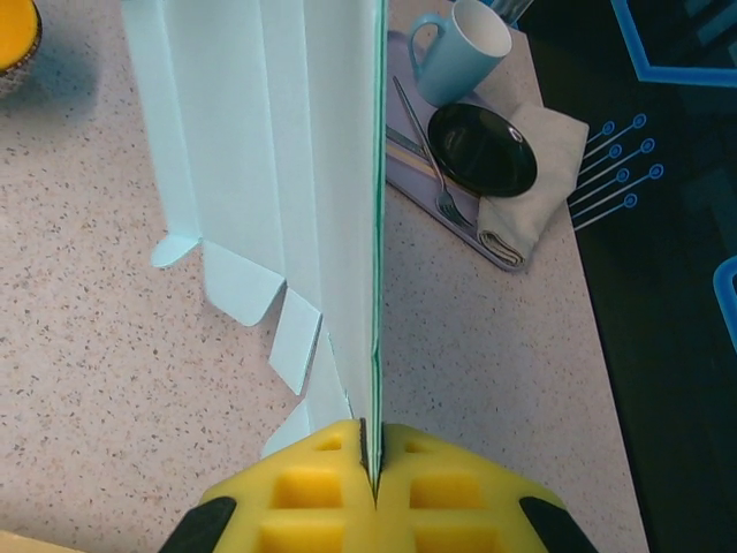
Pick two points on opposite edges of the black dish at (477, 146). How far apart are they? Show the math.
Actual size ~ 14.9 cm
Opposite edges: (431, 117), (531, 185)
Size in the image = sqrt((531 - 431)**2 + (185 - 117)**2) = 121 px
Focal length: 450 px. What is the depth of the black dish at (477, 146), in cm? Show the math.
Distance from the camera = focal length * actual size / size in the image = 450 * 14.9 / 121 = 55.4 cm
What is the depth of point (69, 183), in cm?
36.3
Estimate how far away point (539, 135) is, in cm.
60.0
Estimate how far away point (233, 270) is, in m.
0.27
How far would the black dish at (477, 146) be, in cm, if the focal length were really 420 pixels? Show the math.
Distance from the camera = focal length * actual size / size in the image = 420 * 14.9 / 121 = 51.7 cm
